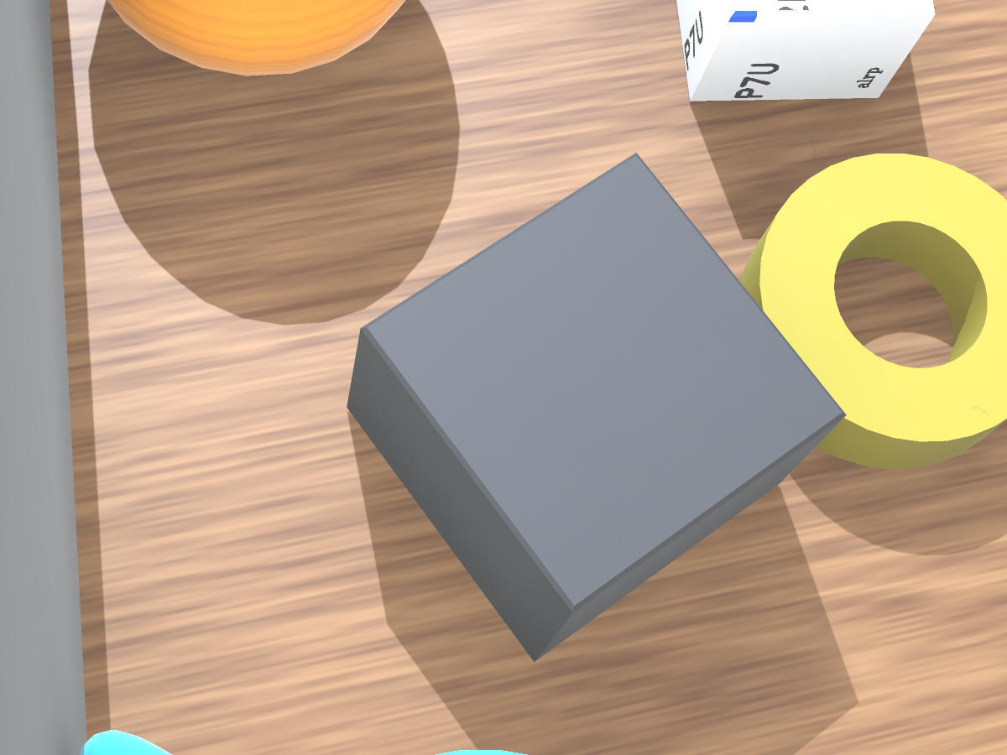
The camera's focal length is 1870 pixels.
Query: Estimate the camera's range to the spot at (x=985, y=59). [centimetres]
Result: About 41.9 cm.
Query: Checking: how far is the spot at (x=941, y=404) from the box at (x=585, y=403)? [centimetres]
Result: About 8.2 cm.
Query: In terms of depth, which comes first from the camera: the spot at (x=884, y=248) or the box at (x=585, y=403)?
Result: The box at (x=585, y=403).
